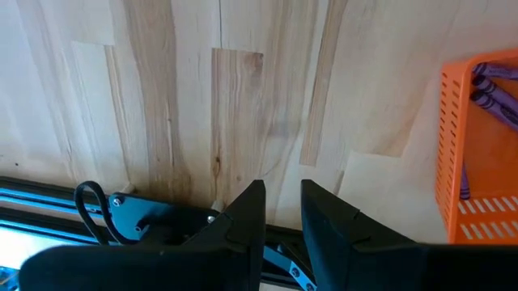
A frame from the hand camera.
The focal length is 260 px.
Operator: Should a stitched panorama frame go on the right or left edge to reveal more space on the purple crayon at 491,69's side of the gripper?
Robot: right
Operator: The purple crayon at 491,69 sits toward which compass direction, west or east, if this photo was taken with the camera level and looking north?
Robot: east
